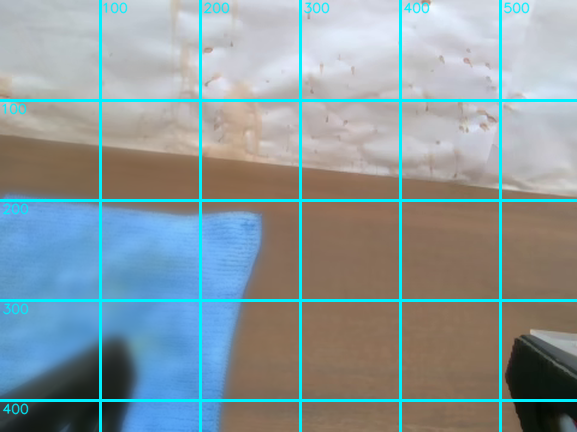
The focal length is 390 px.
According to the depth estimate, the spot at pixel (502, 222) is 20.0 in from the camera.
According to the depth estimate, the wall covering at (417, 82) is 21.5 in from the camera.
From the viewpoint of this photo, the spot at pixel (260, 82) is 22.2 in away.
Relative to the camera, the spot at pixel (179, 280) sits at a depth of 14.3 in.
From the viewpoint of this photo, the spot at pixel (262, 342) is 12.2 in away.
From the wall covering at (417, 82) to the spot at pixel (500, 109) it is 5.2 in.
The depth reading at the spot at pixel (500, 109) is 21.8 in.
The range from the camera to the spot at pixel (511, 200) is 22.3 in.
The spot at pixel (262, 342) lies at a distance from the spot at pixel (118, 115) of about 17.7 in.
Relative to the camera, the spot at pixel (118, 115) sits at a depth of 23.7 in.
